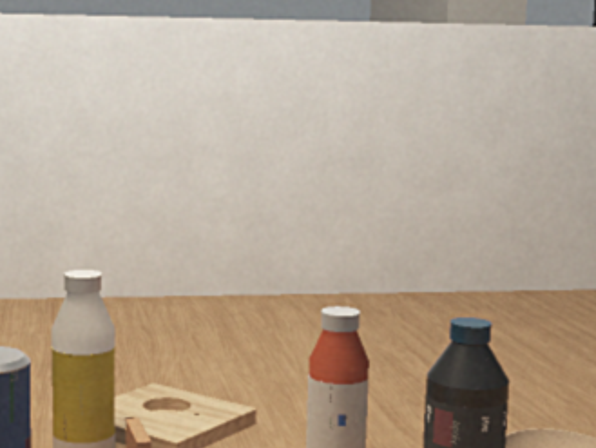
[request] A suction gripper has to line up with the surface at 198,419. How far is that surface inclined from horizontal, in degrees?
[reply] around 1°
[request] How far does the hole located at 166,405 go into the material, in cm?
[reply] around 1.2 cm
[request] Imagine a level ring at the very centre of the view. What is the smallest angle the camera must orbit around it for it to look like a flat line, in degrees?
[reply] around 9°
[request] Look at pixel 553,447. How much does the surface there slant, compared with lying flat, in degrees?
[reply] around 52°
